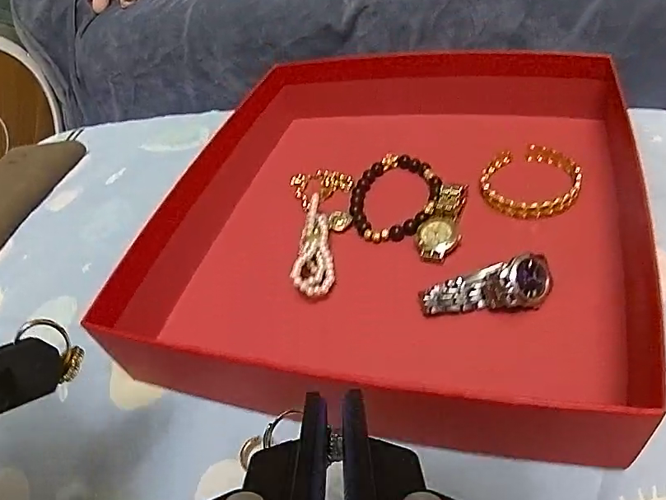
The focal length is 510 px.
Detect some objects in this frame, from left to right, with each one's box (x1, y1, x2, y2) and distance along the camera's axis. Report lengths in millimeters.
gold bracelet: [290, 170, 356, 233]; 315 mm
gold watch: [415, 185, 468, 263]; 255 mm
gold bracelet: [480, 144, 583, 219]; 261 mm

